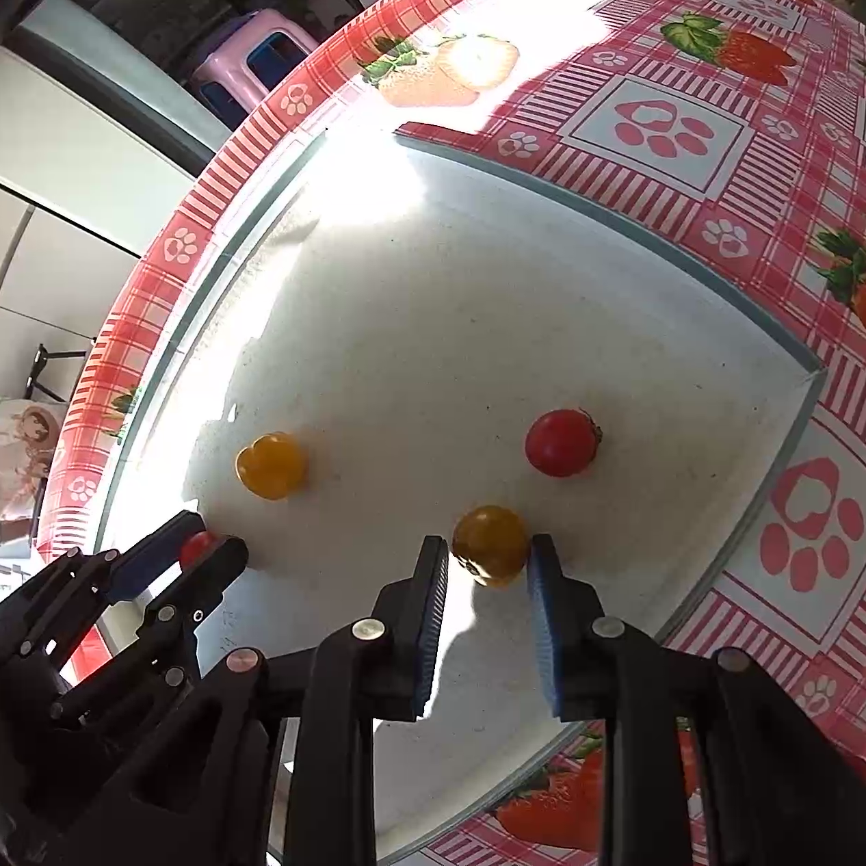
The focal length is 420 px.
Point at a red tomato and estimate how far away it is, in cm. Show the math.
Position in the image: (561, 441)
Opposite edges: (536, 468), (588, 416)
Size in the image = √((588 − 536)² + (468 − 416)²) = 74 px
Actual size ≈ 2.1 cm
Depth = focal length × actual size / size in the image = 420 × 2.1 / 74 = 11.9 cm
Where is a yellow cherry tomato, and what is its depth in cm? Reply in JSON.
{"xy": [273, 466], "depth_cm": 13.2}
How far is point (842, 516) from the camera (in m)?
0.104
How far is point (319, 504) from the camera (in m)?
0.146
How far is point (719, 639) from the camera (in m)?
0.111
